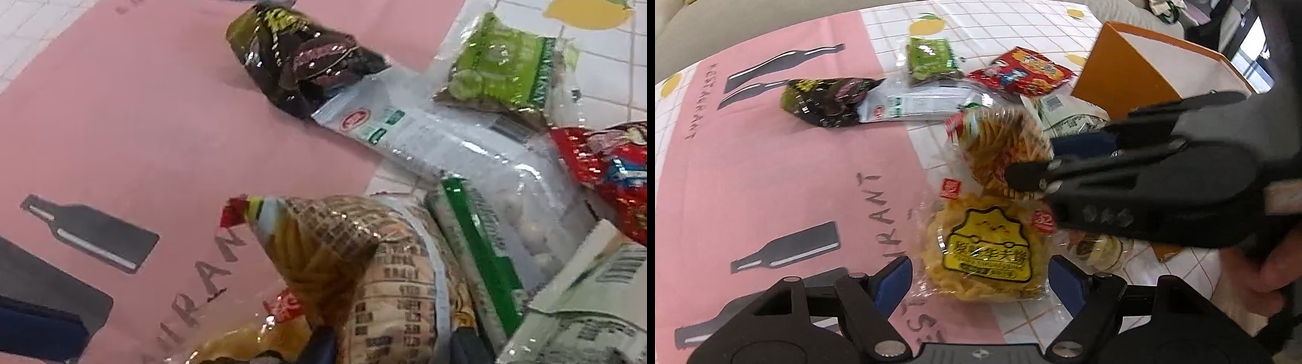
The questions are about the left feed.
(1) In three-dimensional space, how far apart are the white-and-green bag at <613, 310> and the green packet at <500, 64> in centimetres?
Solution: 14.9 centimeters.
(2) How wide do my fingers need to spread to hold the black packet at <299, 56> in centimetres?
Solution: 5.2 centimeters.
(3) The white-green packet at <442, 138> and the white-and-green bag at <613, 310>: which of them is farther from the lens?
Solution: The white-green packet.
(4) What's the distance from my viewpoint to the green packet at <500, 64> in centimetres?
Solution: 26.6 centimeters.
